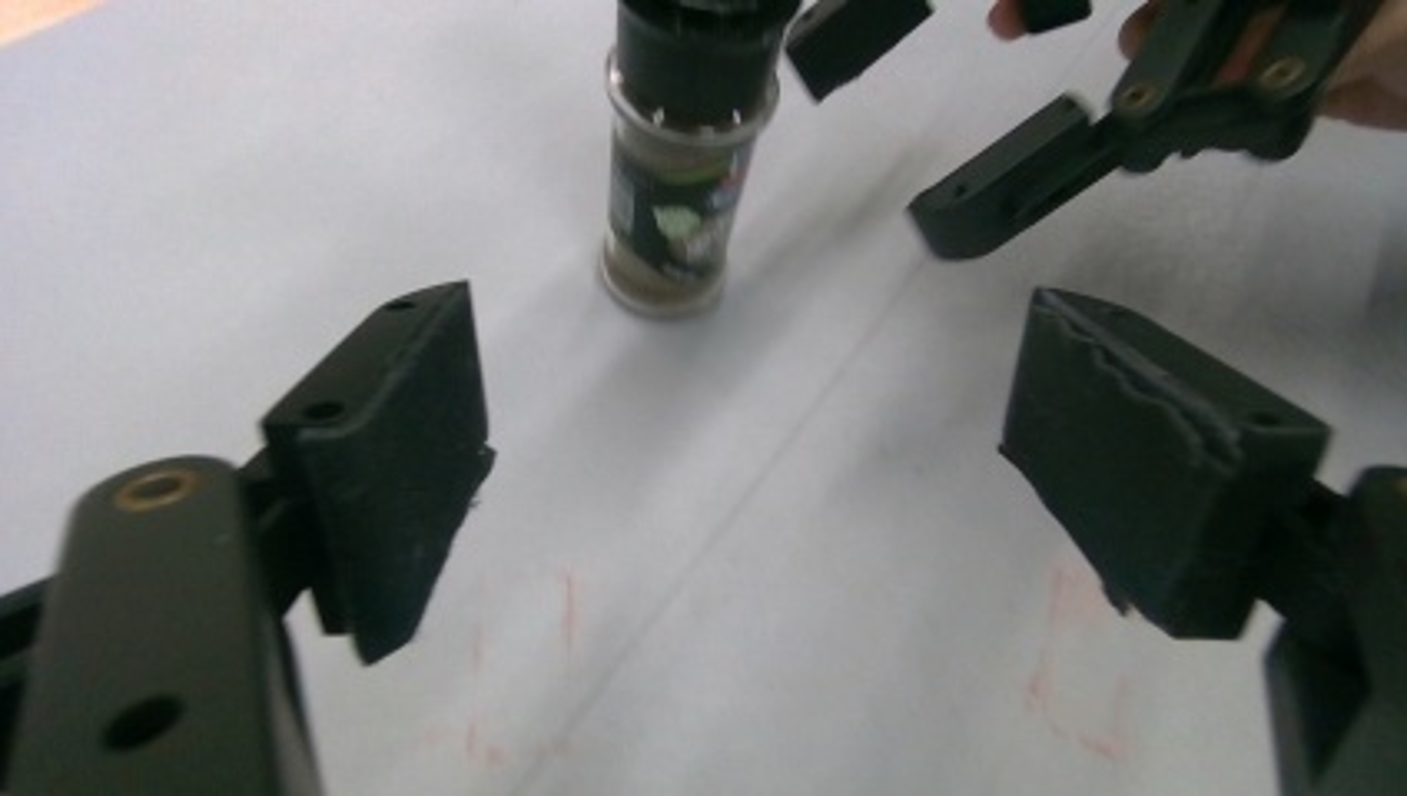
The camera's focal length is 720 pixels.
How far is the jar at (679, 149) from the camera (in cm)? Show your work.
Actual span ≈ 3.5 cm
Edges: (611, 135), (747, 163)
Span in pixels = √((747 - 611)² + (163 - 135)²) = 139 px
Depth = focal length · actual span / span in pixels = 720 · 3.5 / 139 = 18.1 cm
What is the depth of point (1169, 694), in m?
0.197
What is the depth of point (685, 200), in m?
0.186
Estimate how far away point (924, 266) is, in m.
0.258
